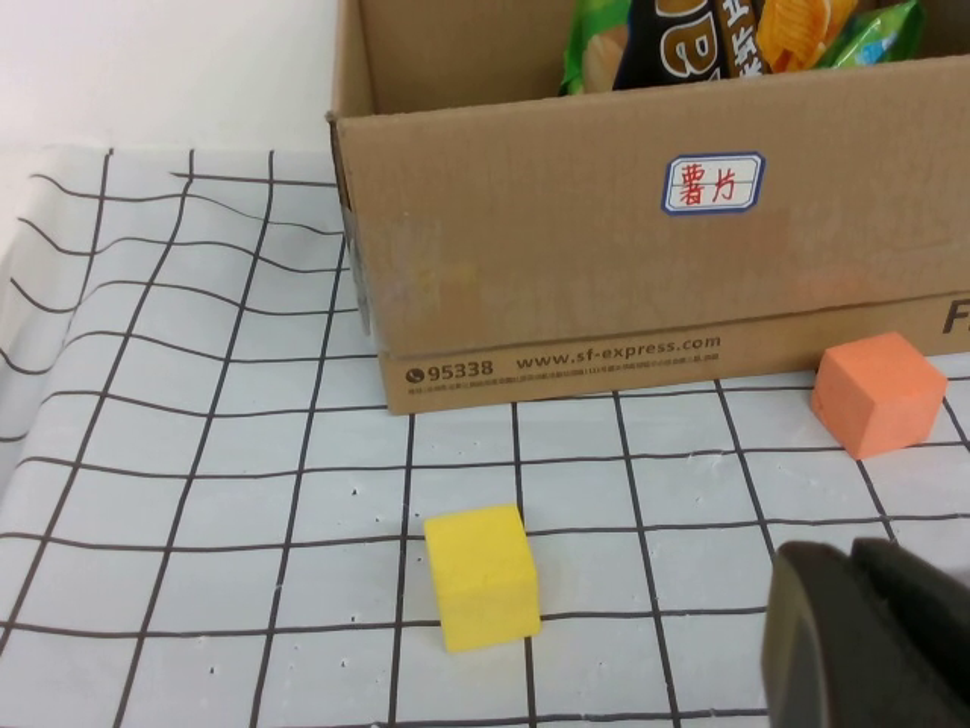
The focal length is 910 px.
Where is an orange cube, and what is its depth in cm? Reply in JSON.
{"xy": [876, 398], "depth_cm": 37.5}
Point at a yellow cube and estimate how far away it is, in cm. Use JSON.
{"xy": [482, 567], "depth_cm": 32.4}
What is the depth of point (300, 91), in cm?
56.5
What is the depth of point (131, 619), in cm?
35.9
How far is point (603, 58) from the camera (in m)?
0.451
